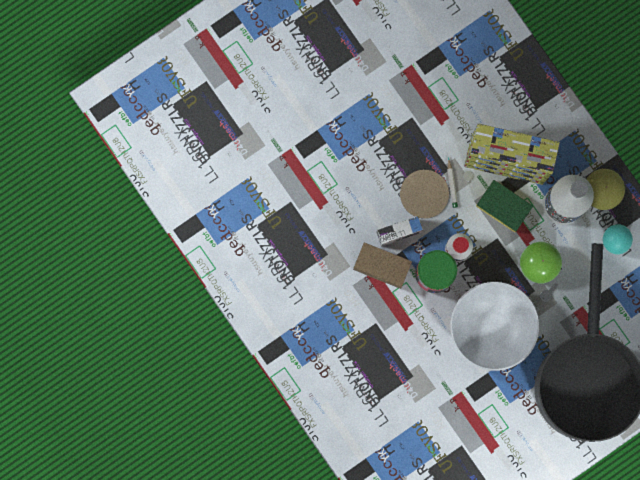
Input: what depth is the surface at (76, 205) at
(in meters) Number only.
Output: 5.53
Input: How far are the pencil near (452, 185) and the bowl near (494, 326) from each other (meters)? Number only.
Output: 0.28
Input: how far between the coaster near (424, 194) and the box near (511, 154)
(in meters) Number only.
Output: 0.27
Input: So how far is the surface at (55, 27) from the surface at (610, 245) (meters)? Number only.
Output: 1.40
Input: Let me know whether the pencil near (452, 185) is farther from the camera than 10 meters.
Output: No
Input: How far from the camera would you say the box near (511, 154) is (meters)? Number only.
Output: 4.70
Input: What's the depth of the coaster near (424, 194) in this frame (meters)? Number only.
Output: 4.91
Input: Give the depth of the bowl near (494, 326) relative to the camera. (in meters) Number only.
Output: 4.89
